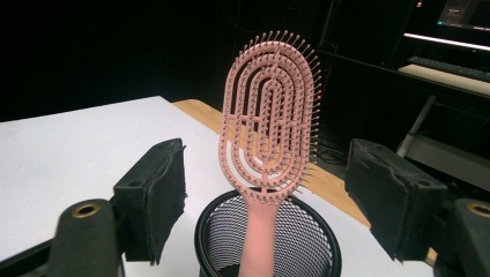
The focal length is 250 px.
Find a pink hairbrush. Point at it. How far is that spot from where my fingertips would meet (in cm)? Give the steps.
Where the fingertips would meet: pixel (264, 153), depth ~ 11.2 cm
Pink hairbrush: pixel (271, 105), depth ~ 19.8 cm
Ahead = object depth - fingertip depth = 19.8 - 11.2 = 8.6 cm
Right of the fingertips ~ 1.2 cm
Down from the fingertips ~ -3.2 cm
Total distance = sqrt(ahead**2 + right**2 + down**2) = sqrt(8.6**2 + 1.2**2 + (-3.2)**2) = 9.3 cm
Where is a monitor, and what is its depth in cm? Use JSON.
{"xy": [450, 22], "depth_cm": 114.3}
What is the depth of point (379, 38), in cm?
134.6
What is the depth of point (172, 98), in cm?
127.3
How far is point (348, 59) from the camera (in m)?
0.945
